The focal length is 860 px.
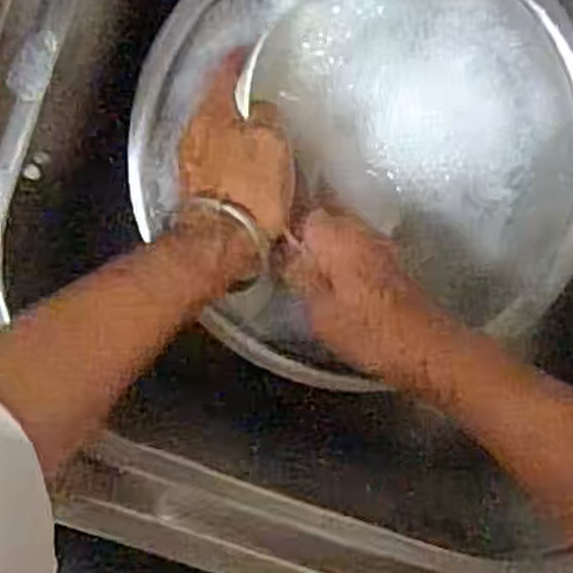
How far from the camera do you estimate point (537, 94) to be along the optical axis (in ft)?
1.65

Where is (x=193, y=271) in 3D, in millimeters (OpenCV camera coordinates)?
(-40, -7, 378)

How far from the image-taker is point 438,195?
1.668 ft

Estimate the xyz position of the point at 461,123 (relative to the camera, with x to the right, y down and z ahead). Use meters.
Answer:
(0.104, -0.097, 0.502)

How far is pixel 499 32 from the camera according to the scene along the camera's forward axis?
19.60 inches

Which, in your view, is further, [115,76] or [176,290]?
[115,76]

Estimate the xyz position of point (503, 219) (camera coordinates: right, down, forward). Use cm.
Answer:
(13.3, -4.2, 52.2)

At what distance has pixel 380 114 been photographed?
488 mm

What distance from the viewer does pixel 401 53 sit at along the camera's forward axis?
0.48 metres

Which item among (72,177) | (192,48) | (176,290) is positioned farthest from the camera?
(192,48)

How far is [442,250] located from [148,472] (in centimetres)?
22.3

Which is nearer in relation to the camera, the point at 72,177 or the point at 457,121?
the point at 72,177

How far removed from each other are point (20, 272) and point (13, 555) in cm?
14.6

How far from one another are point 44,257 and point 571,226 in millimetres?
288

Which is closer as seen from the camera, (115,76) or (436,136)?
(115,76)

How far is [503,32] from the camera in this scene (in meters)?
0.50

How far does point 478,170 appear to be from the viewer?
0.51 metres

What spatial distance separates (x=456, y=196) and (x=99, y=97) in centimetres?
21.6

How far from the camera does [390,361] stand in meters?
0.42

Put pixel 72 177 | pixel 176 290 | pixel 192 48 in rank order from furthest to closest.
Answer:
pixel 192 48 > pixel 72 177 > pixel 176 290

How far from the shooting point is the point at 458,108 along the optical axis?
0.50m

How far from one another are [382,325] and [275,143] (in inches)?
4.06

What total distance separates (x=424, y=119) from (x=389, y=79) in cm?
3.3
